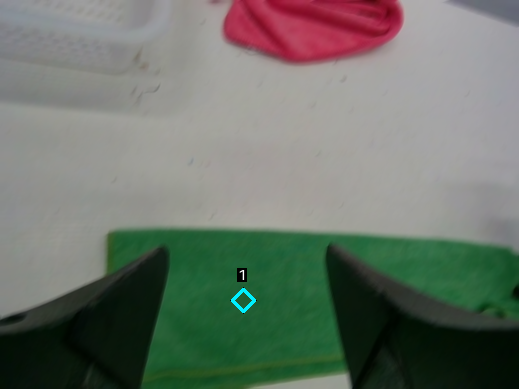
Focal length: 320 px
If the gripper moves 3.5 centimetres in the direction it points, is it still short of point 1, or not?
yes
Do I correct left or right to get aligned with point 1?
Going by the photo, left.
